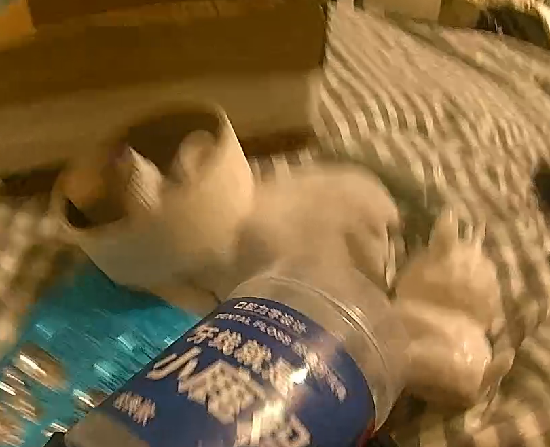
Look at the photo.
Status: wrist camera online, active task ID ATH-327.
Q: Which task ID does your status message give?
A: The active task ID is ATH-327.
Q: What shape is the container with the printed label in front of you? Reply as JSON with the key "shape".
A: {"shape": "cylindrical"}
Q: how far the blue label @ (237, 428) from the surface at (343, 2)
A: About 1.935 m.
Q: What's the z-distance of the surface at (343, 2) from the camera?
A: About 1.669 m.
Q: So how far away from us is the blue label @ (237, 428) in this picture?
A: About 0.070 m.
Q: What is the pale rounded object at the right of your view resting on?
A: A striped cloth
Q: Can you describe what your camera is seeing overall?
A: The view is blurry and shows a clear container with printed writing on its label, a pale cup with things inside it, and some whitish objects. They are on or around a striped cloth, with a shiny blue item at the lower left and a brown box-like object behind.
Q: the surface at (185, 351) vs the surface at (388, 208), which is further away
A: The surface at (388, 208).
